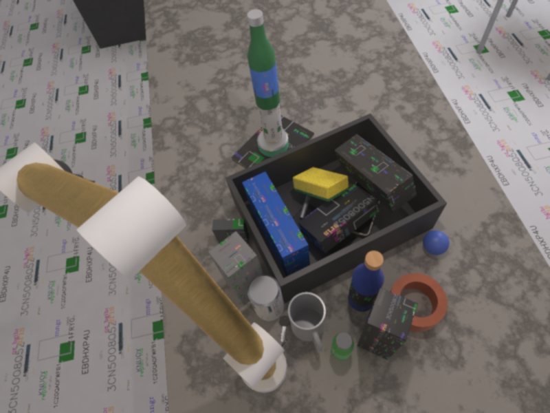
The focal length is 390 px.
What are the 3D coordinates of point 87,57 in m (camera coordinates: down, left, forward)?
(-0.946, 1.191, 2.485)

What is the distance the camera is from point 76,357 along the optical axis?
154.7 centimetres

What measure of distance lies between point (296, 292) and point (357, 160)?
1.069 ft

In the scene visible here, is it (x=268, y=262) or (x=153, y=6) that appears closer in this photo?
(x=268, y=262)

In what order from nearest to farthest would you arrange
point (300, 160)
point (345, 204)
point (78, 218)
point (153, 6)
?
point (78, 218) < point (345, 204) < point (300, 160) < point (153, 6)

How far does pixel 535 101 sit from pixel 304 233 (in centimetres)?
173.3

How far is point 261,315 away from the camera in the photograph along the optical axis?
835 mm

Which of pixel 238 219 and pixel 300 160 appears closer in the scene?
pixel 238 219

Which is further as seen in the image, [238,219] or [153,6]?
[153,6]

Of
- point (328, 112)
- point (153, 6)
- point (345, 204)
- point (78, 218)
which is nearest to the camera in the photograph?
point (78, 218)

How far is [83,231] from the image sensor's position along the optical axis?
1.217ft

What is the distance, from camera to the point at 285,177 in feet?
3.36

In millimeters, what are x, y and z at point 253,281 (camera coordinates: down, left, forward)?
(152, 44, 790)

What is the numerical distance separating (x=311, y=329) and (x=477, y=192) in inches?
22.25

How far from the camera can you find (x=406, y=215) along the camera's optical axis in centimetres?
96.4

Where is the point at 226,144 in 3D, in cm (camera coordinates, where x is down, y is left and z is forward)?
(-17.8, 14.1, 113.4)

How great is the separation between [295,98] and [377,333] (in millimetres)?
767

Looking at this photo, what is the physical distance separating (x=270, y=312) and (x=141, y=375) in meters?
0.95

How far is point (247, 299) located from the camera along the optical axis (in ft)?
2.88

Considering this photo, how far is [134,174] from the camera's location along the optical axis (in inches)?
77.92

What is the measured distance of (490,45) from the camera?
2.20m

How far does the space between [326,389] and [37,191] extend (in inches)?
24.96

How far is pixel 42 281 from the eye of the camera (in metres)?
1.73
